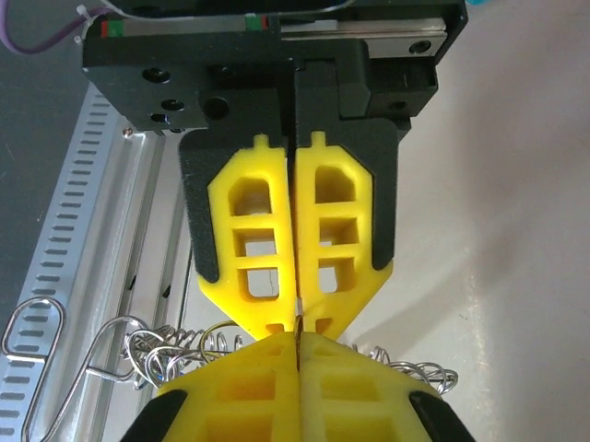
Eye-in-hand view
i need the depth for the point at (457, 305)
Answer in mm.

298

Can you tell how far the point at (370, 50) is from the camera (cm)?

10.2

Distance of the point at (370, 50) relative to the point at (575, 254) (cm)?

32.5

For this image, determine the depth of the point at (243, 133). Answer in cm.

9.3

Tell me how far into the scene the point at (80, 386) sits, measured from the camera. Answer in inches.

10.4

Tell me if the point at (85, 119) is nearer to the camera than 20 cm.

no

